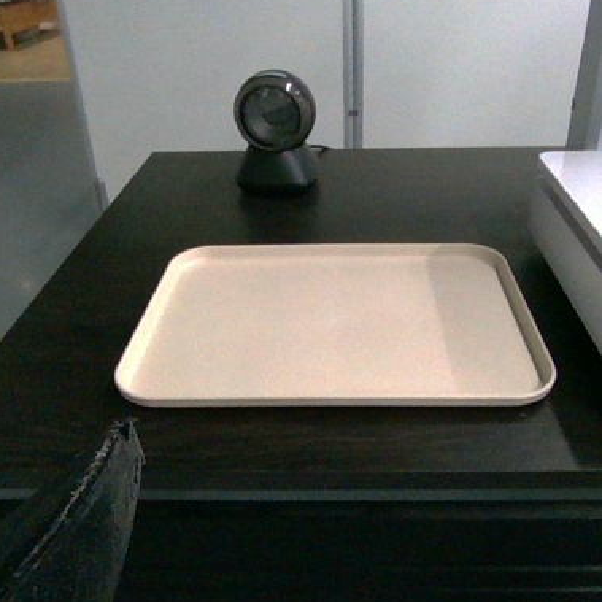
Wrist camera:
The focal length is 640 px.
Quick one: lateral offset from the jaws to the beige tray? Answer in a sentence.
Answer:
That's 54 mm to the left.
How much more forward travel do the fingers need to be level with the beige tray? Tell me briefly.
Answer:
Approximately 350 mm.
